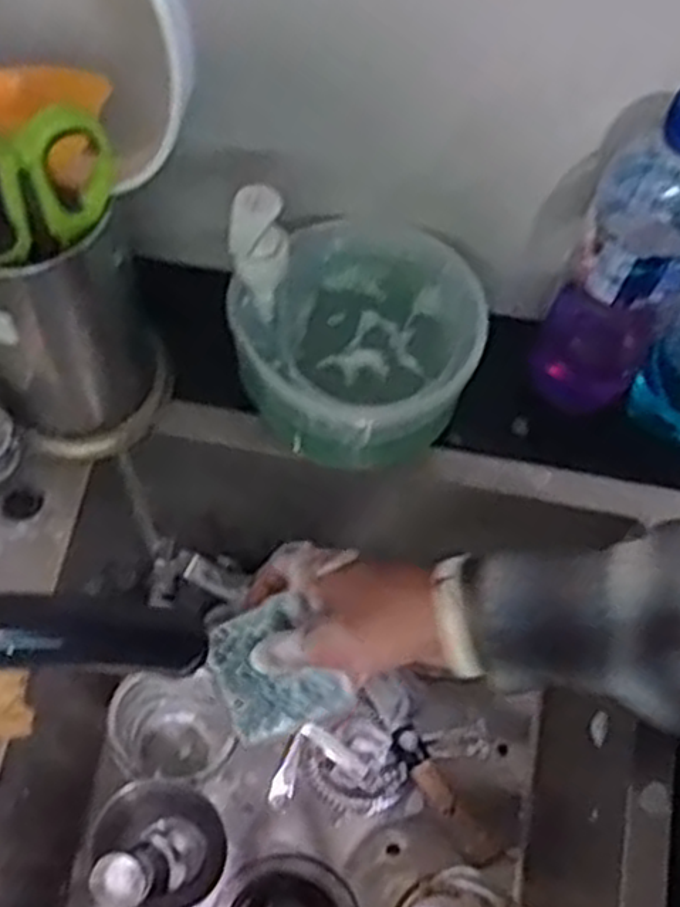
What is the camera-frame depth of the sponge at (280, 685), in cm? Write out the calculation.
Edges: (265, 599), (329, 724)
Actual size across the view ≈ 8.3 cm
Size in the image = sqrt((329 - 265)^2 + (724 - 599)^2) = 140 px
Focal length ≈ 1000 px
Depth = focal length * actual size / size in the image = 1000 * 8.3 / 140 = 59.3 cm
